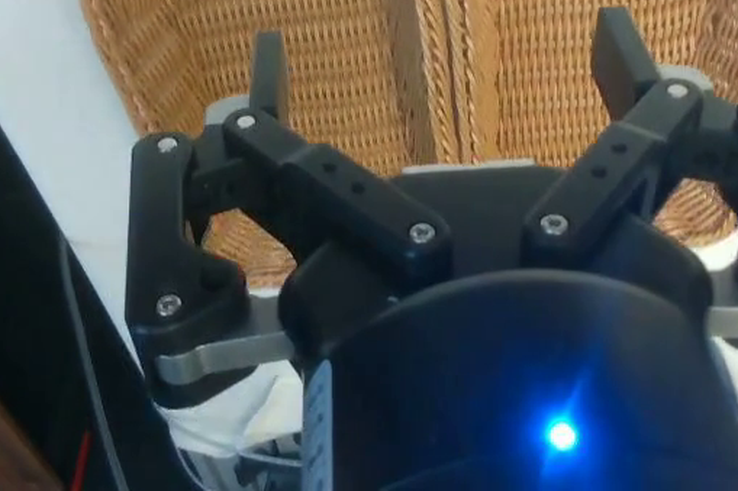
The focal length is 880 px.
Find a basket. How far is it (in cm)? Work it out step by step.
Position in the image: (177, 5)
Opposite edges: (111, 76), (444, 28)
Apparent span = √((444 − 111)² + (76 − 28)²) = 336 px
Actual span ≈ 19.7 cm
Distance = focal length × actual span ÷ apparent span = 880 × 19.7 ÷ 336 = 51.6 cm
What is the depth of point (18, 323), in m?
1.39
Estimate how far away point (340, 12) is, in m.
0.56
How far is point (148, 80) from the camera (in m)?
0.55
